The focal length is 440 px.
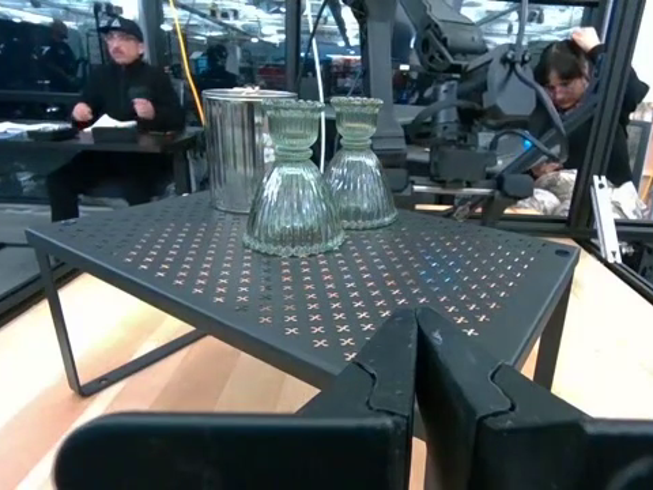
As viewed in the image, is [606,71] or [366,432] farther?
[606,71]

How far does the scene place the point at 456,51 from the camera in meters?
0.496

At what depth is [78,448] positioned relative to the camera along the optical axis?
38mm

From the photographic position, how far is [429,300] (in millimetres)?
213

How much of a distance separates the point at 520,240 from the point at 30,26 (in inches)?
160.43

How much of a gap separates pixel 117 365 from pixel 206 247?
0.662ft

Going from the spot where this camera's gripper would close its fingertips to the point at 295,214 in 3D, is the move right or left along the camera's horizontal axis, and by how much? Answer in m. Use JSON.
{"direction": "left", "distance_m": 0.039}

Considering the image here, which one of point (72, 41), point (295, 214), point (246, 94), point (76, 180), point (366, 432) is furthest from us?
point (72, 41)

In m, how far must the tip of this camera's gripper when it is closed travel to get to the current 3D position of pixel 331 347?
0.075

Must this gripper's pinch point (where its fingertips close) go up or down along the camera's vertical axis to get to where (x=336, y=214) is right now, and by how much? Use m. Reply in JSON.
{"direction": "up", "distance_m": 0.041}

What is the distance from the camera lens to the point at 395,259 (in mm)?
258

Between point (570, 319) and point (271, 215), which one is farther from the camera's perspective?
point (570, 319)

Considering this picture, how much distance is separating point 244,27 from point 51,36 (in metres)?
1.370

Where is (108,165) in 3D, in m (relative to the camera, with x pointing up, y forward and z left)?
(0.460, 2.676, 1.254)

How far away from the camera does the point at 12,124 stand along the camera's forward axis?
115.28 inches

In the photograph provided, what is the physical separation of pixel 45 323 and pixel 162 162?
2.431 metres

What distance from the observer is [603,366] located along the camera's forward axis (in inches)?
16.37

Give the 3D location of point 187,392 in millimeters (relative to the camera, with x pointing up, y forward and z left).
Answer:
(-122, 375, 114)

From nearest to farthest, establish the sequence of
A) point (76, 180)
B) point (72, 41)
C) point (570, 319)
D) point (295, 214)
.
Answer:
point (295, 214)
point (570, 319)
point (76, 180)
point (72, 41)

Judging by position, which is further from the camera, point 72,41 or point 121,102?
point 72,41

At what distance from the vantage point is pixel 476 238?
28.7 cm

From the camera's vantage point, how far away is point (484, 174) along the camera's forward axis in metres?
0.495

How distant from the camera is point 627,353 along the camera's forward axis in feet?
1.431

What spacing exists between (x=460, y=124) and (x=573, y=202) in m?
0.395

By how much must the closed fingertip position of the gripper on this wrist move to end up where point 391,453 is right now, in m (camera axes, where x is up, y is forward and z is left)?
(0.003, -0.073, 0.016)

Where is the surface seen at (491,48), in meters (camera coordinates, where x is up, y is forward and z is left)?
(0.228, 0.494, -0.192)

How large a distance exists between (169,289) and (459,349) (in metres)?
0.183
